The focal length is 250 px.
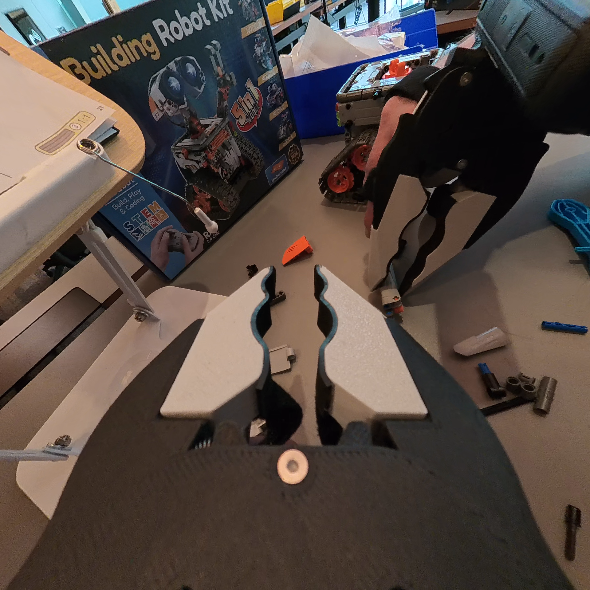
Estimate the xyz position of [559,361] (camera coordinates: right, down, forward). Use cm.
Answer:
(18.5, 4.6, 17.3)

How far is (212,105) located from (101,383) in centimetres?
34.1

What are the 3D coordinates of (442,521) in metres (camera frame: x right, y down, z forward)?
(0.025, 0.039, 0.042)

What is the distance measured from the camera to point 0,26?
13.718ft

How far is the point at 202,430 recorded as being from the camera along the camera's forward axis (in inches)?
2.38

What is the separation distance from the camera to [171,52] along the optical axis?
25.4cm

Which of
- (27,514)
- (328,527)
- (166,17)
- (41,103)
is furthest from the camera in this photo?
(166,17)

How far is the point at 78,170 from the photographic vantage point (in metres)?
0.14

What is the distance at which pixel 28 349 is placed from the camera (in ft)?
1.10

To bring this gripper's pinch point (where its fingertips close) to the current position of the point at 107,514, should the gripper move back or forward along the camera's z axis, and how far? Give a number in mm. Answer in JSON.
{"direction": "back", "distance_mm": 109}

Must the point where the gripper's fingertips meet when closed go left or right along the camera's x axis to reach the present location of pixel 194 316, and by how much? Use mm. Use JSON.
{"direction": "left", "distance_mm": 116}

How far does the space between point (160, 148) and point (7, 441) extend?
1.132ft

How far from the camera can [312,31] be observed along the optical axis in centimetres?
36.5

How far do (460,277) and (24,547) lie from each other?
422 millimetres

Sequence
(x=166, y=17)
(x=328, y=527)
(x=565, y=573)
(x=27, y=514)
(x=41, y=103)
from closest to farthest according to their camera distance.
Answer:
(x=328, y=527)
(x=565, y=573)
(x=41, y=103)
(x=27, y=514)
(x=166, y=17)

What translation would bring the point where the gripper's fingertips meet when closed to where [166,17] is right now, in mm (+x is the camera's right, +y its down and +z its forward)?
(-127, -256, 91)

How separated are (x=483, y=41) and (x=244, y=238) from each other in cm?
29.0

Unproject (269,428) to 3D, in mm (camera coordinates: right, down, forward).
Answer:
(-20, 104, 194)

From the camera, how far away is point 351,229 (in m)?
0.31

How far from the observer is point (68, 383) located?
27.8cm

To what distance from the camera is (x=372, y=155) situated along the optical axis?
0.648ft

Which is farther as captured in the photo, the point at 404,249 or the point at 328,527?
the point at 404,249

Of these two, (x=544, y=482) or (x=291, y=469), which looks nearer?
(x=291, y=469)

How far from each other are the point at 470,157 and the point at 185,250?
317 mm

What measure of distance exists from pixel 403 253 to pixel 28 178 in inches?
11.39

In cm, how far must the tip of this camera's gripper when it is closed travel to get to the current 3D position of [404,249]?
17.1

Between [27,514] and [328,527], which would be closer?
[328,527]
